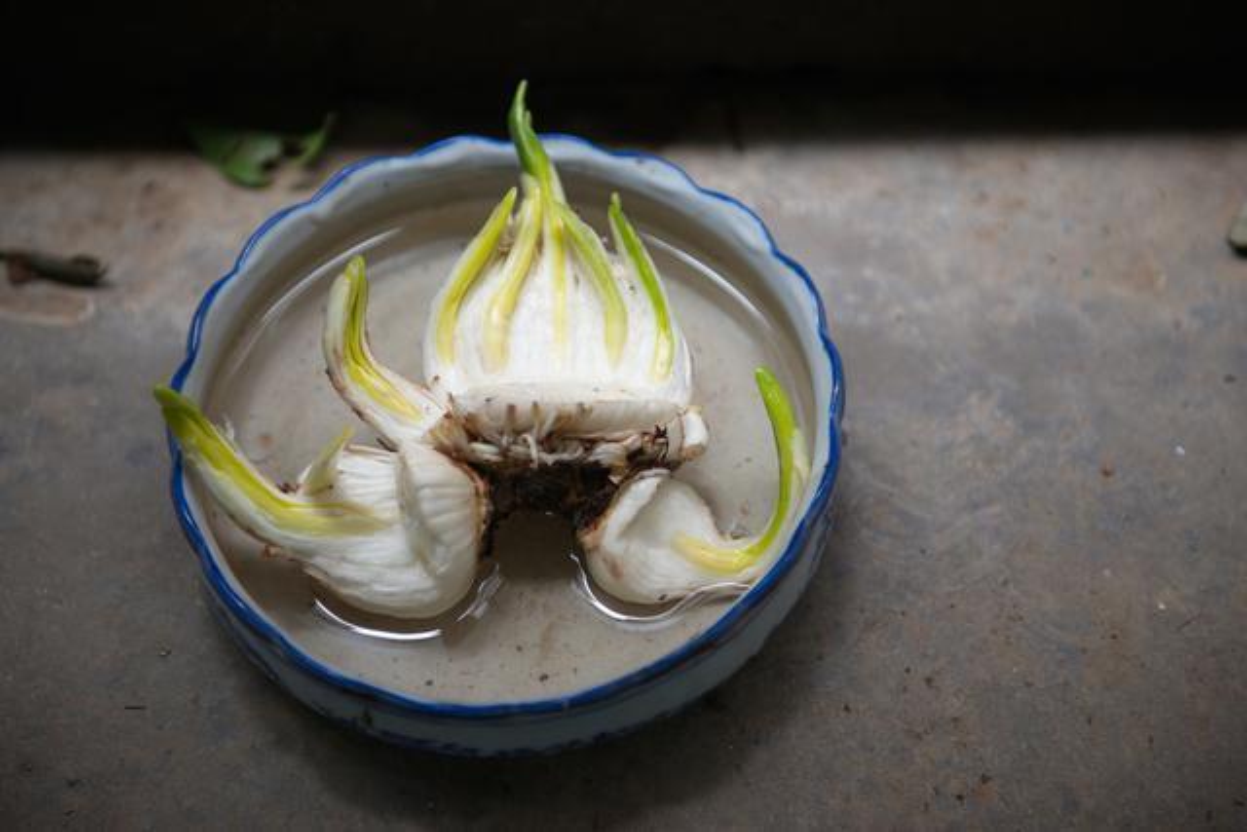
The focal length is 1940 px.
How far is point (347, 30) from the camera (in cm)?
74.3
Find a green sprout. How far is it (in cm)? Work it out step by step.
Location: (252, 482)
Endpoints: (152, 394), (371, 532)
Apparent span = sqrt((371 - 152)**2 + (532 - 394)**2) = 259 px
Actual span ~ 7.7 cm
Depth = focal length * actual span / apparent span = 1940 * 7.7 / 259 = 57.7 cm
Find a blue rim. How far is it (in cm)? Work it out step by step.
Location: (564, 700)
Endpoints: (178, 513), (838, 449)
Apparent span = sqrt((838 - 178)**2 + (513 - 449)**2) = 663 px
Actual span ~ 19.1 cm
Depth = focal length * actual span / apparent span = 1940 * 19.1 / 663 = 55.9 cm
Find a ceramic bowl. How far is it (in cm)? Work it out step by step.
Location: (534, 610)
Endpoints: (172, 488), (838, 412)
Apparent span = sqrt((838 - 172)**2 + (488 - 412)**2) = 670 px
Actual span ~ 21.7 cm
Depth = focal length * actual span / apparent span = 1940 * 21.7 / 670 = 62.8 cm
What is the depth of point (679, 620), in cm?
60.1
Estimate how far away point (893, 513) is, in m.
0.666
